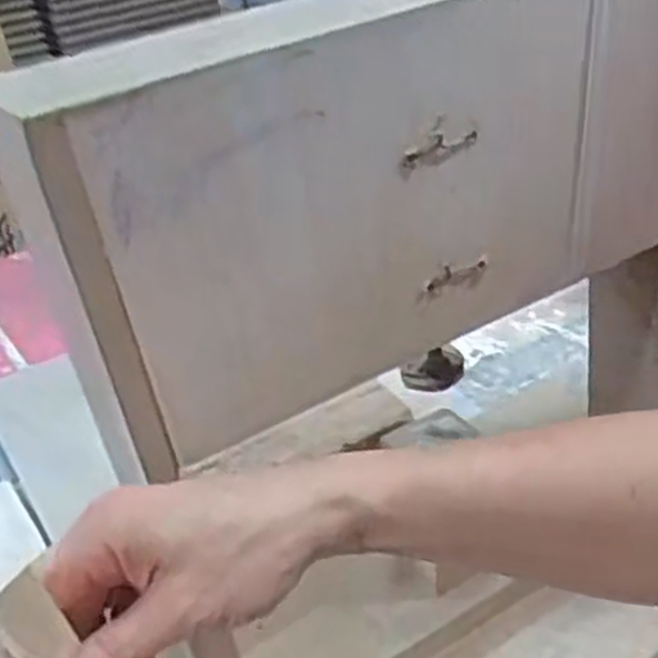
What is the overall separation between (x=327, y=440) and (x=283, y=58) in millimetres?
436

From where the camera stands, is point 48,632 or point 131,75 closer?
point 48,632

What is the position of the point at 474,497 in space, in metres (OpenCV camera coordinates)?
(0.063, 0.073, 0.386)

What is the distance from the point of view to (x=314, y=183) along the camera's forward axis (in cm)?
43.5

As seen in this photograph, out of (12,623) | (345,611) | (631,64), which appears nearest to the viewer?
(12,623)

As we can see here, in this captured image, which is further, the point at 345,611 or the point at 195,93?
the point at 345,611

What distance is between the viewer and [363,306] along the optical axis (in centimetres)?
47.8

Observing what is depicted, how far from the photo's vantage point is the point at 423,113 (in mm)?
455

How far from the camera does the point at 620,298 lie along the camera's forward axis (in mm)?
651

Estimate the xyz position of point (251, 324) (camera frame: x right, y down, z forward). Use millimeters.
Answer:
(-36, -1, 448)

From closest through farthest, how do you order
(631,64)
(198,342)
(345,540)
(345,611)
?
(345,540) → (198,342) → (631,64) → (345,611)

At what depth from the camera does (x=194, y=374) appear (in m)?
0.436

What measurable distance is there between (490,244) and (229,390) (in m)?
0.164

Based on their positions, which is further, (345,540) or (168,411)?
(168,411)

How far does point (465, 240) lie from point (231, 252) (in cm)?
13.7

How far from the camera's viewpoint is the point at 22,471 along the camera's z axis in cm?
86.5

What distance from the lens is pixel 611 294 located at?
652mm

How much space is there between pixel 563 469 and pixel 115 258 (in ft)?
0.689

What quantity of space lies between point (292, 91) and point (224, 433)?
16.4 centimetres

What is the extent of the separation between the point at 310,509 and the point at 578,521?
117mm

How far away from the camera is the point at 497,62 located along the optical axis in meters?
0.471

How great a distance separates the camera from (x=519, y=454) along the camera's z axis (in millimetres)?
391

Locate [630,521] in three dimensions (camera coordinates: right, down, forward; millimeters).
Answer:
(130, 83, 379)
